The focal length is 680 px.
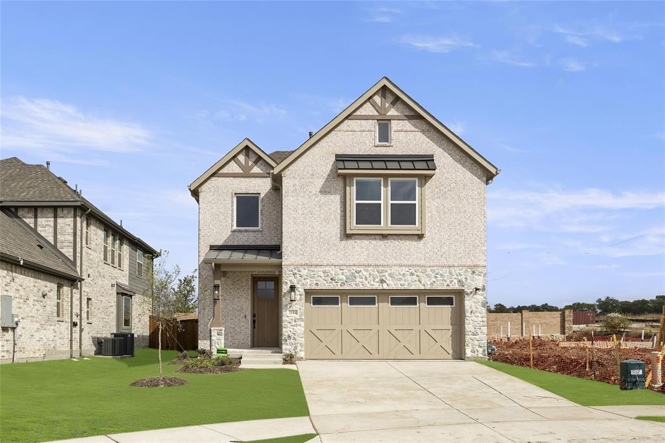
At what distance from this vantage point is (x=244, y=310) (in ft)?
81.8

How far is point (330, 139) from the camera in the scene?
24.0m

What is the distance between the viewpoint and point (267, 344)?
25.2 meters

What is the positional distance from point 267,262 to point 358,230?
3.33m

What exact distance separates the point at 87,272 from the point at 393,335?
545 inches

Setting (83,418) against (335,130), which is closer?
(83,418)

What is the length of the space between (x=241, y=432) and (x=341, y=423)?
2177mm

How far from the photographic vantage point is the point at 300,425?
43.6 ft

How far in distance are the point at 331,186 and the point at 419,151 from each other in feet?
11.2

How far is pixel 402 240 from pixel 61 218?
549 inches

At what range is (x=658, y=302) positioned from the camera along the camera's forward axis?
66188 millimetres

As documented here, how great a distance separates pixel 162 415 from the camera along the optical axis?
1357 cm

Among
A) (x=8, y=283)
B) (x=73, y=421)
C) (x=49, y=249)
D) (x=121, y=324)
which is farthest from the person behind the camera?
(x=121, y=324)

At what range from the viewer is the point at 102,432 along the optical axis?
38.8 ft

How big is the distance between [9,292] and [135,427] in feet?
39.2

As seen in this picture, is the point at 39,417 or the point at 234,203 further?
the point at 234,203

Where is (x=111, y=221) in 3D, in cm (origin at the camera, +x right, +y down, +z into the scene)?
(-1032, 2, 3164)

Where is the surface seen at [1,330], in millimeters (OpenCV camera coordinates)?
(-10546, 3467, 21609)

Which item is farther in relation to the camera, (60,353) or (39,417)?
(60,353)

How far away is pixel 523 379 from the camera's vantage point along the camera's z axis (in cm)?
1941

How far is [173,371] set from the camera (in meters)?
20.8

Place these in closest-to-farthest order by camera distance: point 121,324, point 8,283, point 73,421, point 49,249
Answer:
point 73,421, point 8,283, point 49,249, point 121,324

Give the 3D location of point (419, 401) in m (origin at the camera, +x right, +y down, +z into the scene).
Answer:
(2.08, 4.32, 16.30)
